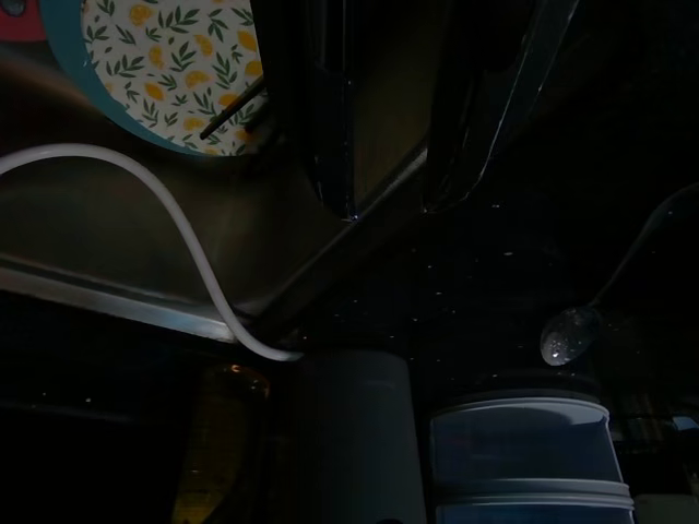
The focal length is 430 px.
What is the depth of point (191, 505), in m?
0.401
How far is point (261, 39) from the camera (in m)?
0.069
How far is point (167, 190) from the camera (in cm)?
40.8
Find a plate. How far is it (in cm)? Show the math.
Location: (165, 66)
Opposite edges: (74, 78), (256, 78)
Apparent size = 256 - 74 = 182 px
Physical size ≈ 15.9 cm
Depth = focal length × physical size / apparent size = 430 × 15.9 / 182 = 37.6 cm
